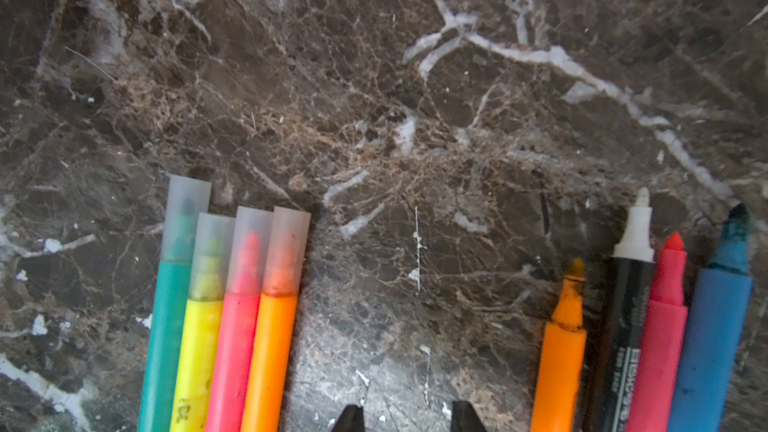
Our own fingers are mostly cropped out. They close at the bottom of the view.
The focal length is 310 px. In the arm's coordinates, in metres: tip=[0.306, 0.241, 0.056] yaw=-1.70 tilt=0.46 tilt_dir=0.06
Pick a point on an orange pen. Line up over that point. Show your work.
Orange pen: at (566, 335)
Spot straight below the gripper: (417, 364)
Error right in the image ≈ 0.059 m
Error up in the image ≈ 0.018 m
Image right, in the arm's axes = (cos(yaw), sin(yaw)) = (cos(-1.70), sin(-1.70)) = (-0.129, -0.992)
Image up, in the arm's axes = (-sin(yaw), cos(yaw)) = (0.992, -0.129)
Move = error right · image right + error up · image up = 0.059 · (-0.129, -0.992) + 0.018 · (0.992, -0.129) = (0.010, -0.061) m
Target = tip + move = (0.306, 0.241) + (0.010, -0.061) = (0.316, 0.180) m
Distance to move = √(0.010² + (-0.061)²) = 0.062 m
Lined up before moving (within 0.02 m)? 0.062 ≥ 0.02, so no
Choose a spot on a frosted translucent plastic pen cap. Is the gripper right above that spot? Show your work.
Frosted translucent plastic pen cap: at (213, 226)
Spot straight below the gripper: (417, 364)
Error right in the image ≈ -0.089 m
Error up in the image ≈ 0.057 m
Image right, in the arm's axes = (cos(yaw), sin(yaw)) = (cos(-1.70), sin(-1.70)) = (-0.129, -0.992)
Image up, in the arm's axes = (-sin(yaw), cos(yaw)) = (0.992, -0.129)
Move = error right · image right + error up · image up = -0.089 · (-0.129, -0.992) + 0.057 · (0.992, -0.129) = (0.068, 0.081) m
Target = tip + move = (0.306, 0.241) + (0.068, 0.081) = (0.374, 0.322) m
Distance to move = √(0.068² + 0.081²) = 0.106 m
Lined up (within 0.02 m)? 0.106 ≥ 0.02, so no
